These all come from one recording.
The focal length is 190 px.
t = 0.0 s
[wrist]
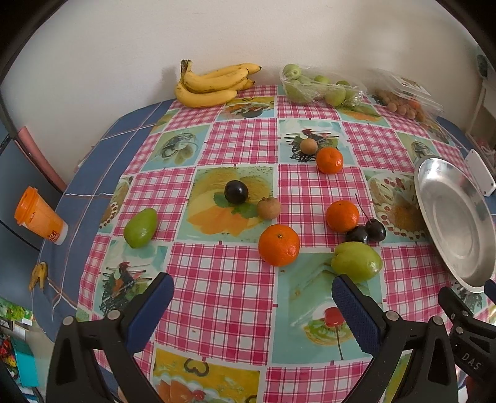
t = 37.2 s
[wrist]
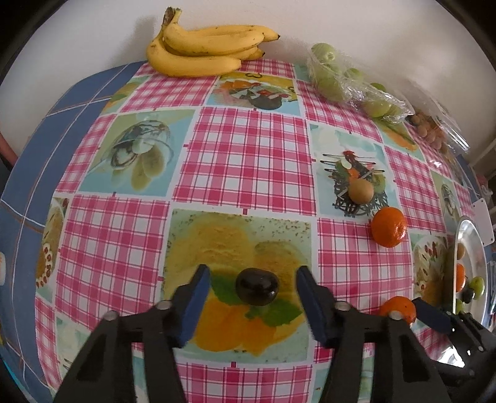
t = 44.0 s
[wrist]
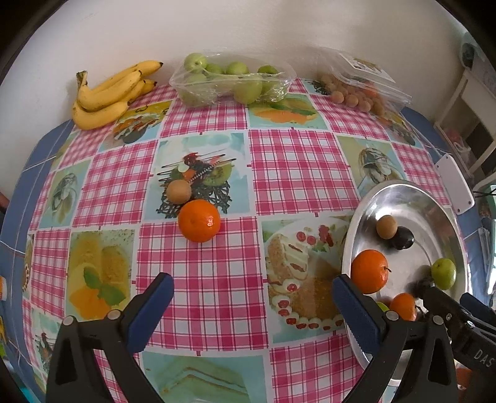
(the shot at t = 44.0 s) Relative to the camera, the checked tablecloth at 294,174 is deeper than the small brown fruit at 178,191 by 0.034 m.
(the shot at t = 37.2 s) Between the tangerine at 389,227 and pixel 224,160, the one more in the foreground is the tangerine at 389,227.
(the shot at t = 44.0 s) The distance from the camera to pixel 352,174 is 0.212 m.
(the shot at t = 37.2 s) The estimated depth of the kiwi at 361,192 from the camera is 0.153 m.
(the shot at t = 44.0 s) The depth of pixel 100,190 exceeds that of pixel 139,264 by 0.033 m.
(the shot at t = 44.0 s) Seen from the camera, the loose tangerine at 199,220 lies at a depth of 0.150 m.
